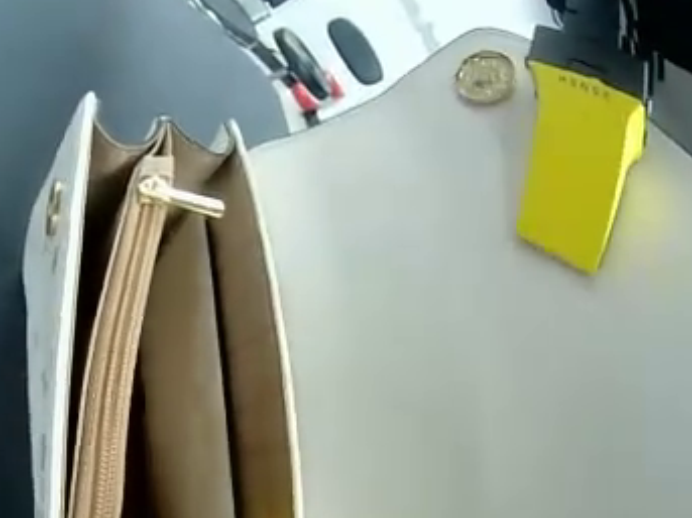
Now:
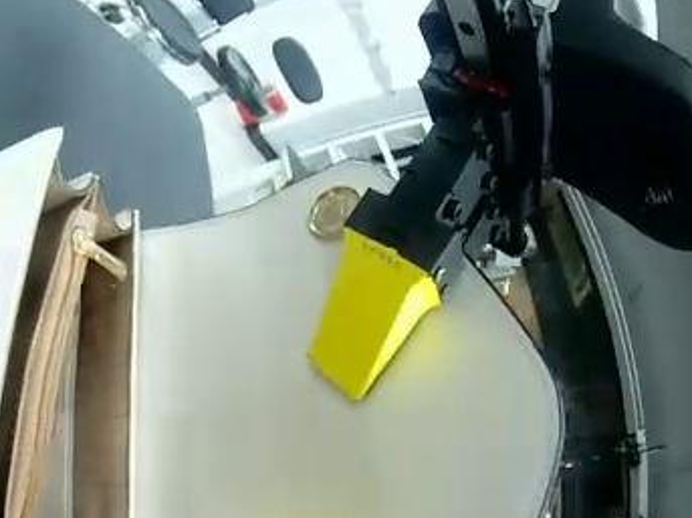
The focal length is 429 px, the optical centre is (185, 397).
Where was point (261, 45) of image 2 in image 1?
[315, 27]
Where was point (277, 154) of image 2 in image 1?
hidden
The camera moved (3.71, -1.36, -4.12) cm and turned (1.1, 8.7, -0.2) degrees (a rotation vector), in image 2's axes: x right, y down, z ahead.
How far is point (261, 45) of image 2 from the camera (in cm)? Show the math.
In image 1: (315, 27)
Lens distortion: too large to triangulate
Depth by eye ≈ 222.8 cm
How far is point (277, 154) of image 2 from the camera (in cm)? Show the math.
In image 1: hidden, so can't triangulate
Depth by eye ≈ 327.0 cm
